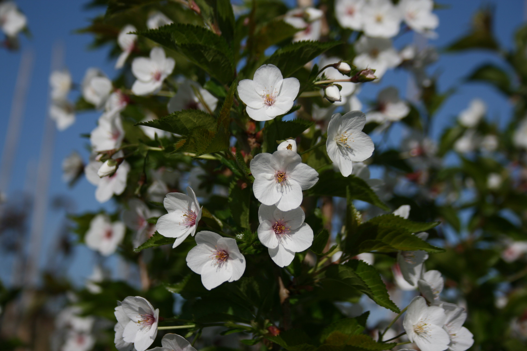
(1) closer to camera: the green leaf seen at (340, 184) or the white blossom facing camera seen at (281, 179)?
Solution: the white blossom facing camera
(2) closer to camera: the spot at (279, 169) or the spot at (344, 181)?
Solution: the spot at (279, 169)
(3) Is it more than 18cm from the camera to the spot at (173, 225)? Write 1 for yes and 0 for no.
Solution: 1
(4) Can you tell how far the spot at (297, 287) is from the camera? A rough figure will do.
Solution: 26cm
